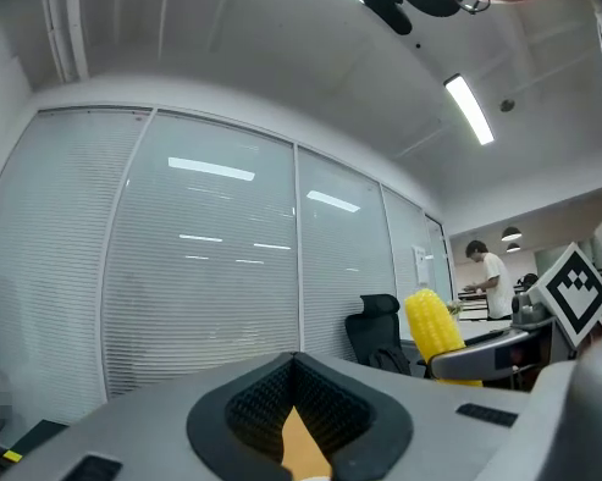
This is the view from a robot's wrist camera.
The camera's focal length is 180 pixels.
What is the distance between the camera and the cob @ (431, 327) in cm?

15.5 cm

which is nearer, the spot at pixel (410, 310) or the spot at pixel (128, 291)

the spot at pixel (410, 310)

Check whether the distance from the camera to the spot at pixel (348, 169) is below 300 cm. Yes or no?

yes

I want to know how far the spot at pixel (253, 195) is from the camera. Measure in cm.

115.4 cm

